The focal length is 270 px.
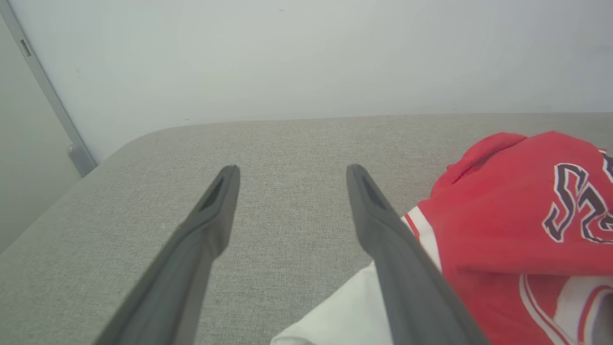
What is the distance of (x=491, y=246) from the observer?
168 mm

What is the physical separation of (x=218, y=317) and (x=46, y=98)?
0.789m

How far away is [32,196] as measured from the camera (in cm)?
61.6

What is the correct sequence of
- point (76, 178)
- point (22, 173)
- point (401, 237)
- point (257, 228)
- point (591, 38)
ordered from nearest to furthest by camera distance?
point (401, 237)
point (257, 228)
point (591, 38)
point (22, 173)
point (76, 178)

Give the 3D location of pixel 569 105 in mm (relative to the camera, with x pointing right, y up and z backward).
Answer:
(591, 148, -577)

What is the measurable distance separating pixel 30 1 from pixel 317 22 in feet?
2.090

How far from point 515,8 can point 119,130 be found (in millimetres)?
965

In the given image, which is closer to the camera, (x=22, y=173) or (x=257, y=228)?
(x=257, y=228)

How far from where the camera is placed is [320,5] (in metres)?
0.503

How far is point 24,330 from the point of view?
20.6 centimetres

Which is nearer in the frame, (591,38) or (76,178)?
(591,38)

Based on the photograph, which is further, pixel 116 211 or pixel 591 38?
pixel 591 38

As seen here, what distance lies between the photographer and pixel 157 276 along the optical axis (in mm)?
64

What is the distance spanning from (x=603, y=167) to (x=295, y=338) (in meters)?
0.273

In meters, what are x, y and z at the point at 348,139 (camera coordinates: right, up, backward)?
(0.060, 0.048, -0.387)

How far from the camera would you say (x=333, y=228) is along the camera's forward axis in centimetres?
25.6

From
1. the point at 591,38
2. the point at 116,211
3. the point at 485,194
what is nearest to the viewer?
the point at 485,194

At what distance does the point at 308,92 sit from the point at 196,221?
1.860 ft

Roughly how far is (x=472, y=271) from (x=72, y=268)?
13.15 inches

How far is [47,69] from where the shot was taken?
0.624 meters

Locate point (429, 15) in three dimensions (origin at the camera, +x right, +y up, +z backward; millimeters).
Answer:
(239, 303, -498)

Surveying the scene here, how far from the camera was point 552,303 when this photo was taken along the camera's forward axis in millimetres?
186

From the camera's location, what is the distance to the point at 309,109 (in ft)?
2.082
